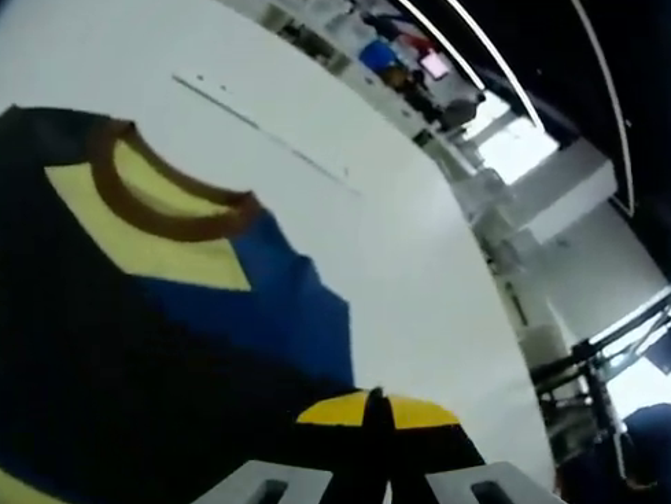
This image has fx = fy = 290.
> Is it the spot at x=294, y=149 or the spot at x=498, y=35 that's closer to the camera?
the spot at x=294, y=149
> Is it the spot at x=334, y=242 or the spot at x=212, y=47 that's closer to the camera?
the spot at x=334, y=242
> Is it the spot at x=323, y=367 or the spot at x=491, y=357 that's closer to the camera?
the spot at x=323, y=367
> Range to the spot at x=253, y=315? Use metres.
roughly 0.165 metres
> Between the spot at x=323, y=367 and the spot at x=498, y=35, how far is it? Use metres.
roughly 5.586 metres
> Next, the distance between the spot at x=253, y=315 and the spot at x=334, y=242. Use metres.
roughly 0.127 metres
